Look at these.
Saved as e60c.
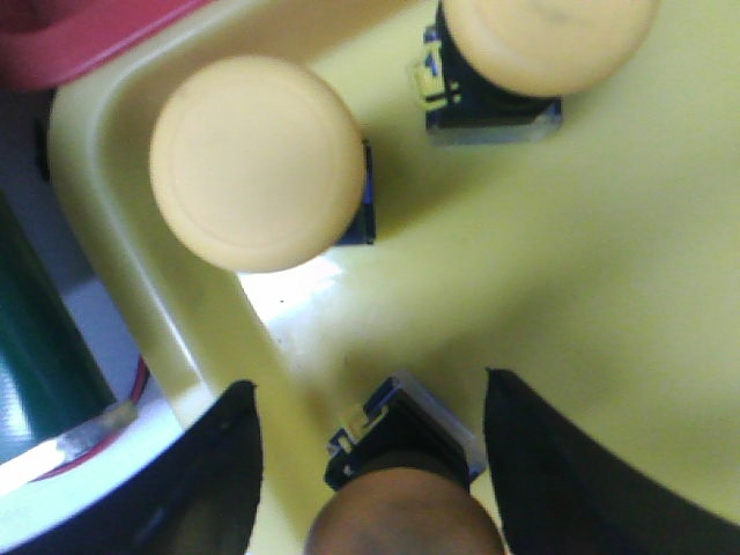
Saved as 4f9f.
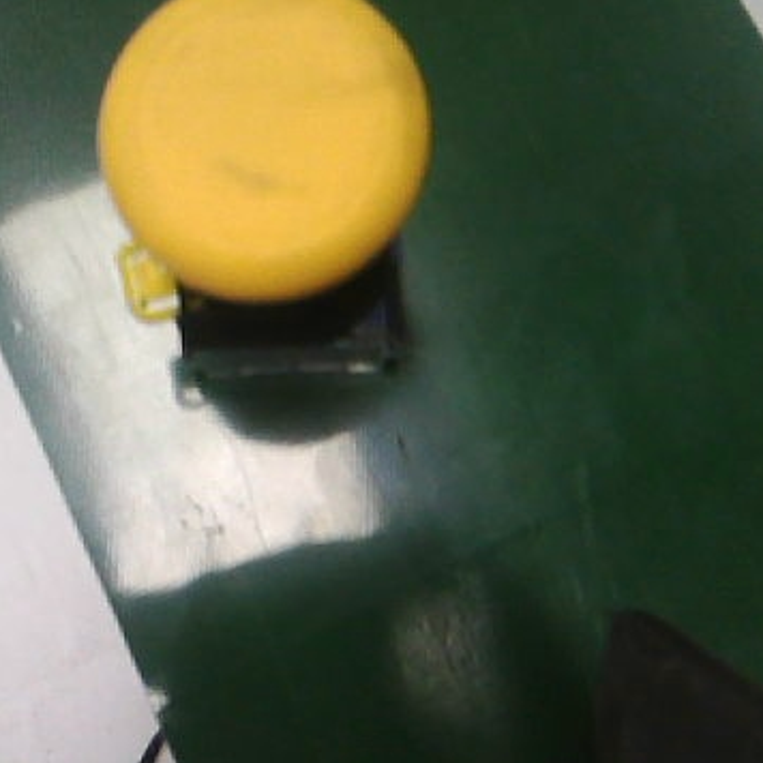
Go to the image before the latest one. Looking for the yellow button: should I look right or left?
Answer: Left.
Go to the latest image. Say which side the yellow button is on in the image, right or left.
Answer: Left.
